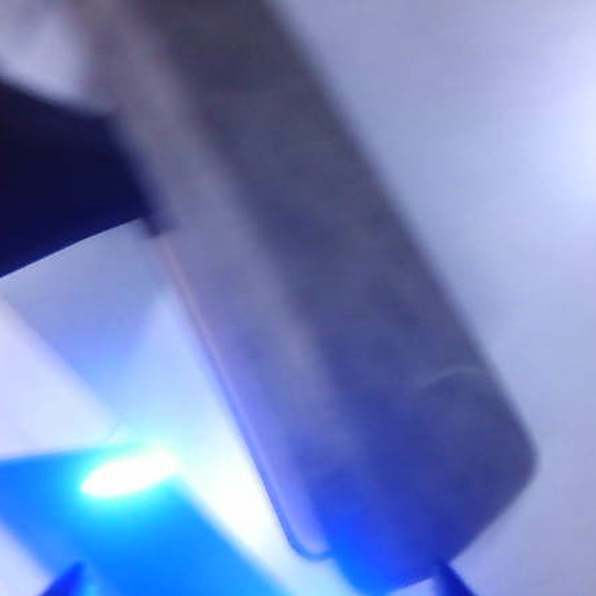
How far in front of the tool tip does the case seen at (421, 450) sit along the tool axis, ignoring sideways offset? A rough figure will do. Around 61 mm.
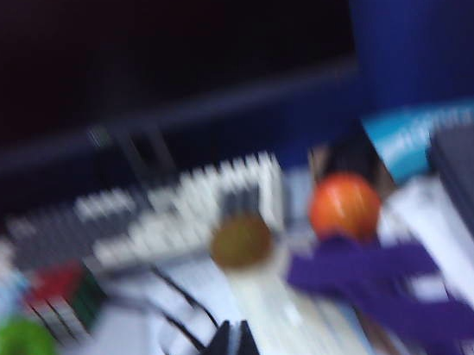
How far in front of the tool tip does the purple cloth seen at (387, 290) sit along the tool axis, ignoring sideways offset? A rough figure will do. Around 153 mm.
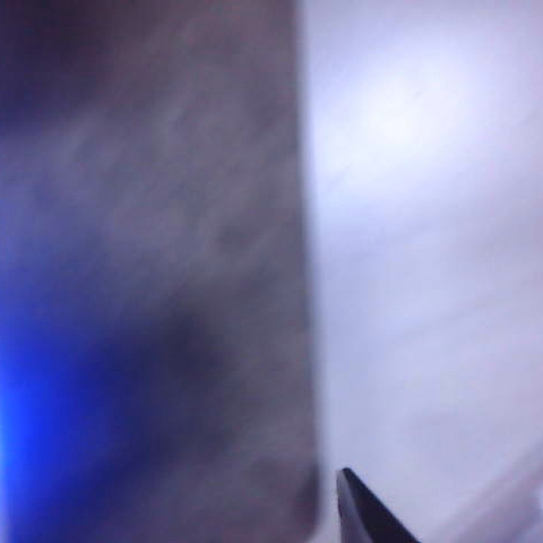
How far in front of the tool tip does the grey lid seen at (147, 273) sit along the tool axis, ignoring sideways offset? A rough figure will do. Around 55 mm.
